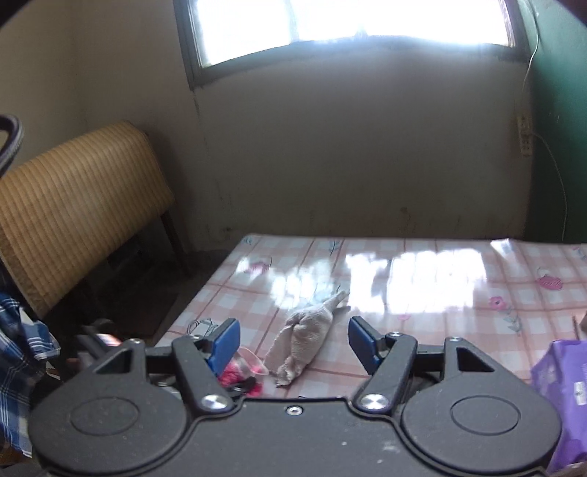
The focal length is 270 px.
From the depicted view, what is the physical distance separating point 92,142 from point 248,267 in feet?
2.62

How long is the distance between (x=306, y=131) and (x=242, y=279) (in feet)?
2.31

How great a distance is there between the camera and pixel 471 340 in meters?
0.30

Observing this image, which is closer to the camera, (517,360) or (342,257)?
(517,360)

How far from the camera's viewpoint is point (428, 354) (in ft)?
0.27

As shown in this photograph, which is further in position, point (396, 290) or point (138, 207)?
point (138, 207)

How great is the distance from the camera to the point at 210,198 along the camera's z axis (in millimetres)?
1207

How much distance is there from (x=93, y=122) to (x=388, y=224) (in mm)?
1630

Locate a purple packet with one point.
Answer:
(561, 396)

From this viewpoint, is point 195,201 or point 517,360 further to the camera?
point 195,201

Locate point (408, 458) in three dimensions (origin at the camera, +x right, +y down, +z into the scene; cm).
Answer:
(2.2, 3.8, 3.8)

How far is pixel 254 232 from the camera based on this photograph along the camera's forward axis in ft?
4.14

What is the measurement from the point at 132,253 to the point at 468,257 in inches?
43.03

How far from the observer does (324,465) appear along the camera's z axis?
3.9cm

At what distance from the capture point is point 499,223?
96.5 cm

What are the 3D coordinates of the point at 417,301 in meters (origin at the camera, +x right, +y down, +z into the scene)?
(0.189, 0.067, 0.389)

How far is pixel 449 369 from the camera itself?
0.216 ft

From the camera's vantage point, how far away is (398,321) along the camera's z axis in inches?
14.43
